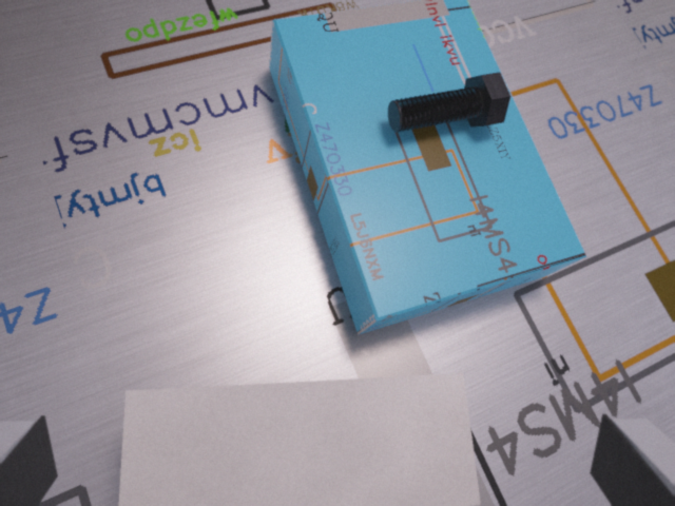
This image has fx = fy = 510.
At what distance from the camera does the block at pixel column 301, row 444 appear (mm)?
117 mm.
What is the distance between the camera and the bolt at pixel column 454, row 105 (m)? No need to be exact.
0.16 m.
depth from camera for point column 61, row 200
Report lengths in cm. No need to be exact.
16 cm.
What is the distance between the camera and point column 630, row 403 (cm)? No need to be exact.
18 cm.
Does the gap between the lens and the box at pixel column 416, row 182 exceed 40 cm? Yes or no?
No.
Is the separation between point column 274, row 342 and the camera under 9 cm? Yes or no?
No.
